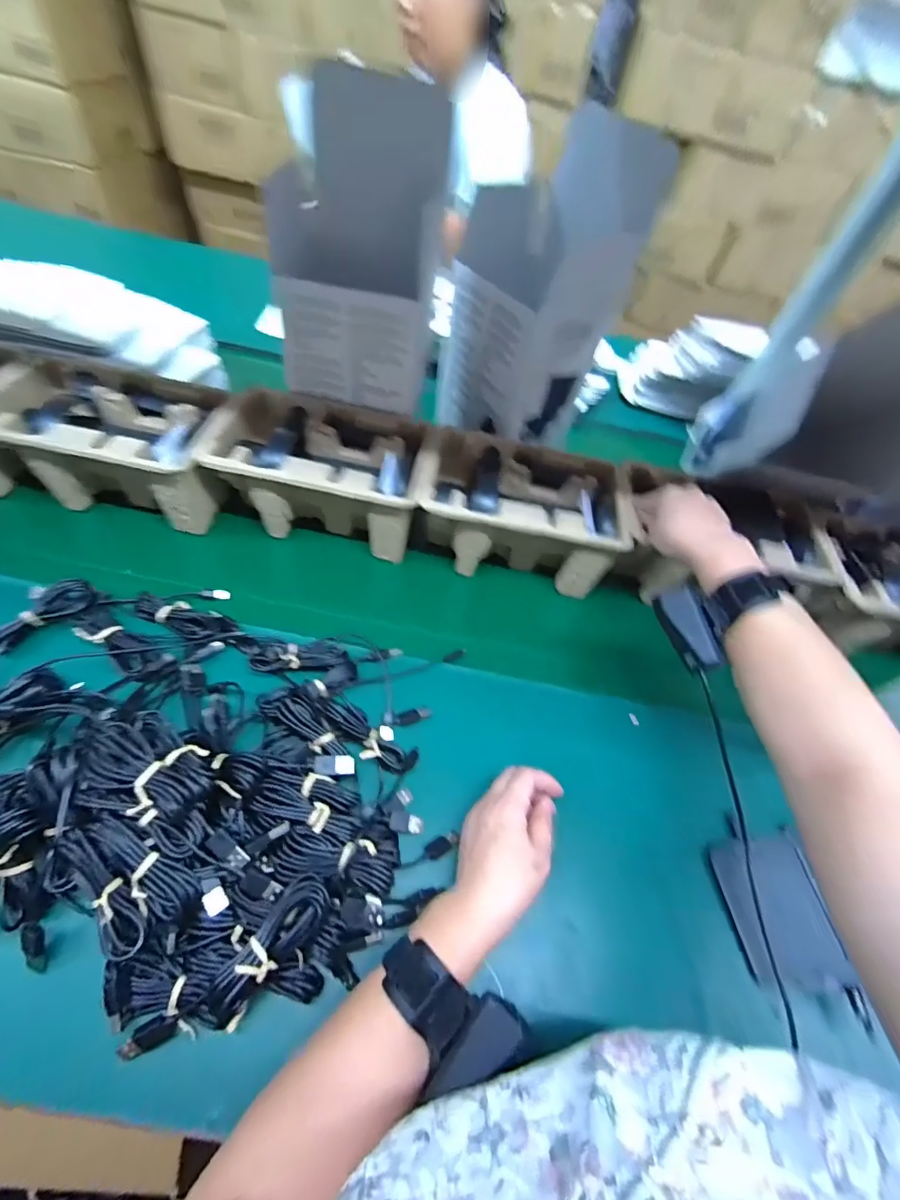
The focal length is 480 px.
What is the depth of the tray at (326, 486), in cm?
56.5
